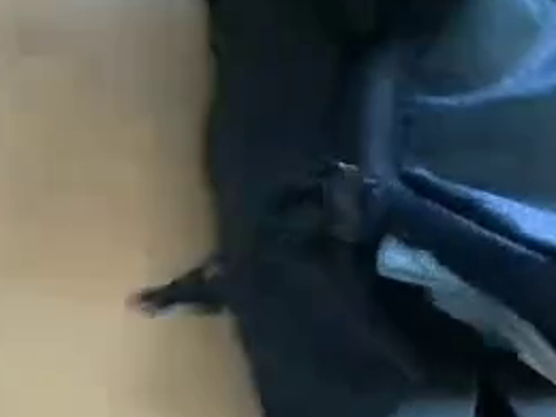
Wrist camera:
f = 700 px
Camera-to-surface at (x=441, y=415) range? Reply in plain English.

I'd say 3.0 inches.

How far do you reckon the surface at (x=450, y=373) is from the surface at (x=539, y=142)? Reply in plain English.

Roughly 1.9 inches in a straight line.

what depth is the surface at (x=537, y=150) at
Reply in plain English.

I'd say 4.6 inches.

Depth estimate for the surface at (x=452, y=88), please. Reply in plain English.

Roughly 4.7 inches from the viewpoint.

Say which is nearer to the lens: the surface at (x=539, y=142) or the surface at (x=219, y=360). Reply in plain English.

The surface at (x=539, y=142), I think.

